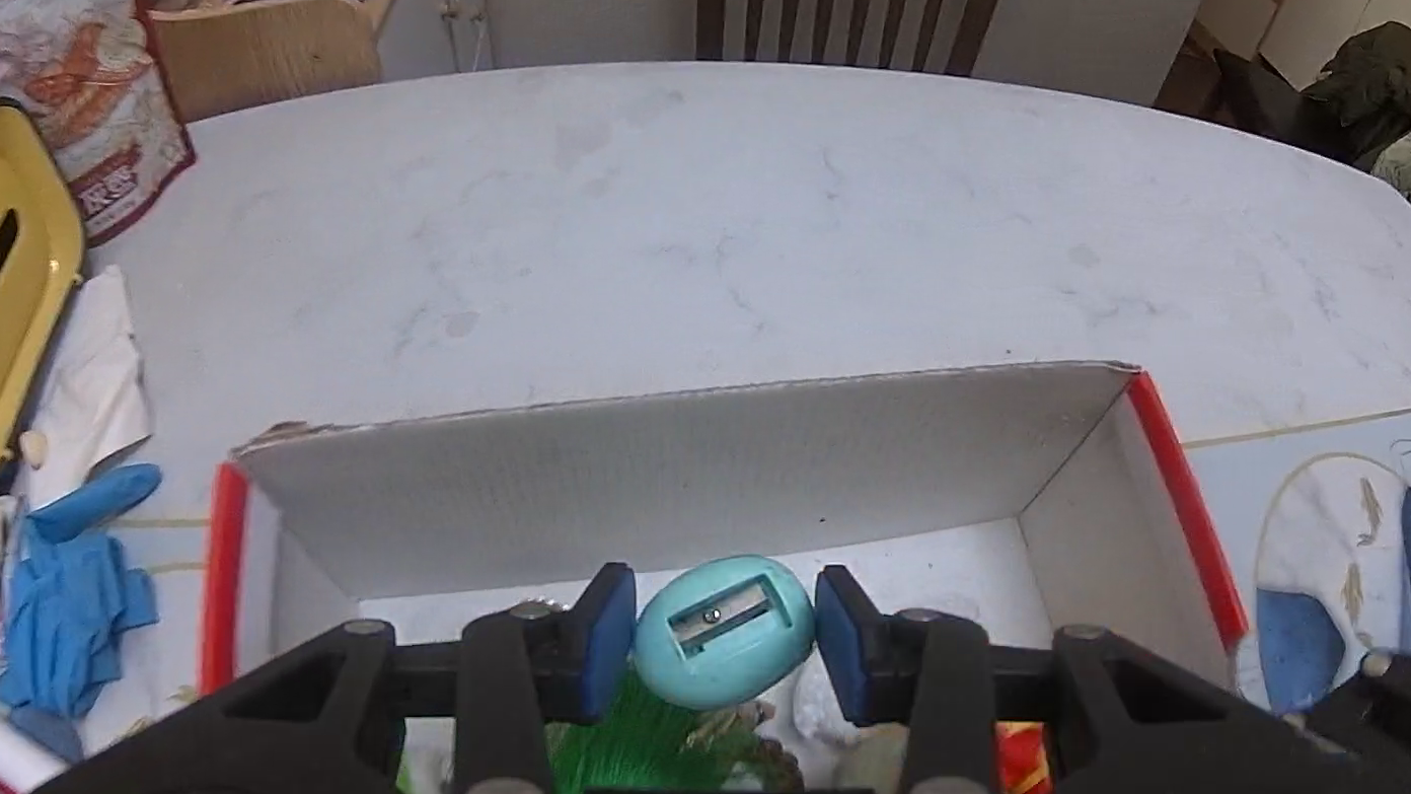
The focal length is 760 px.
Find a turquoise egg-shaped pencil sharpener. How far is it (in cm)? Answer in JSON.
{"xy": [724, 642], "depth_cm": 13.6}
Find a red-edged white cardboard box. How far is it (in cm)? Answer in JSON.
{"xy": [685, 464], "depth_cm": 21.6}
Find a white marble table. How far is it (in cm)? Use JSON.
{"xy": [746, 220], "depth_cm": 38.1}
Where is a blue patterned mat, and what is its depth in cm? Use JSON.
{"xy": [1374, 554], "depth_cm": 30.4}
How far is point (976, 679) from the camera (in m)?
0.083
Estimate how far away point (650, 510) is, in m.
0.235
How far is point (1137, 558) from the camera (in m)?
0.216
